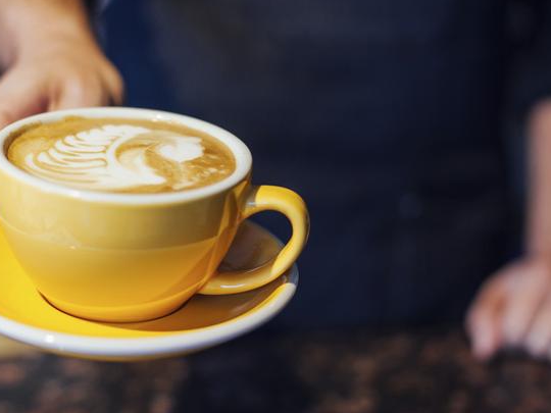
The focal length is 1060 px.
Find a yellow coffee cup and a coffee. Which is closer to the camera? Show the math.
Yellow coffee cup: at (136, 229), depth ≈ 41.5 cm
Coffee: at (121, 155), depth ≈ 46.4 cm
Comparison: 41.5 < 46.4
Closer to the camera: yellow coffee cup
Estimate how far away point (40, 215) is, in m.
0.419
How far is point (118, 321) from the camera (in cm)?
45.4
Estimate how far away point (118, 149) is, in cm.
46.9
